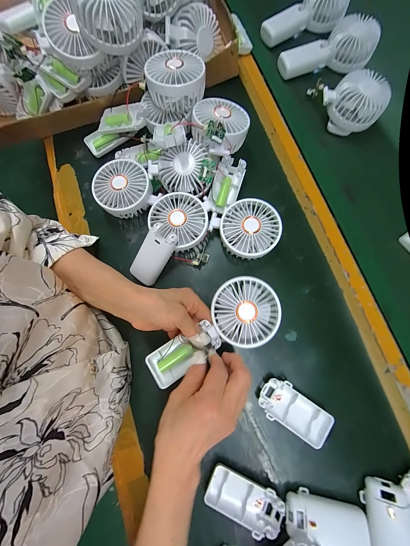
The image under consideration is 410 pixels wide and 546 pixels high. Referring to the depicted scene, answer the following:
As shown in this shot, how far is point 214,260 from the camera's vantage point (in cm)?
33.9

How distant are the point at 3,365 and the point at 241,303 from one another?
226 mm

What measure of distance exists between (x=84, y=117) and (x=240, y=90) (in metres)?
0.292

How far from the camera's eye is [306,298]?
0.315 meters

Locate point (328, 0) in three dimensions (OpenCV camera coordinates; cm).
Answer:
(24.3, -53.6, 40.7)

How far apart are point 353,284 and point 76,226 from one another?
45.4cm

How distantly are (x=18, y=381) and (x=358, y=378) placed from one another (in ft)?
1.298

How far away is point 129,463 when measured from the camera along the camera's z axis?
0.914 ft

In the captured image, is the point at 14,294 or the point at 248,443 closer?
the point at 14,294

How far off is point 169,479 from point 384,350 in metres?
0.319

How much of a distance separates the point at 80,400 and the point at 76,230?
256mm

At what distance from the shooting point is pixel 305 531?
0.244 metres

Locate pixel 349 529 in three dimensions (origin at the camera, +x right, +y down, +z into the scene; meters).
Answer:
(0.170, 0.302, 0.243)

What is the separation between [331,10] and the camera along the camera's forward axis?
0.413 meters

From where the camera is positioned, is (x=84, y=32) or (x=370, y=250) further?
(x=370, y=250)

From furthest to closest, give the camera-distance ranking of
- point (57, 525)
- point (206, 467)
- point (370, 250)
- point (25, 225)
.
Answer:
point (370, 250)
point (206, 467)
point (25, 225)
point (57, 525)

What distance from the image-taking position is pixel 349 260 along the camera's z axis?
327mm

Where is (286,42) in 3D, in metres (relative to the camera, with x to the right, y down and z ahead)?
(0.168, -0.476, 0.427)

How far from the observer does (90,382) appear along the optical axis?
226 millimetres

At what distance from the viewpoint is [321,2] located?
409 mm

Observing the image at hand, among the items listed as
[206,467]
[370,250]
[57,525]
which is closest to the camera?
[57,525]

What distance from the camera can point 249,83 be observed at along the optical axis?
39.9 centimetres

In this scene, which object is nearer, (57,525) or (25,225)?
(57,525)
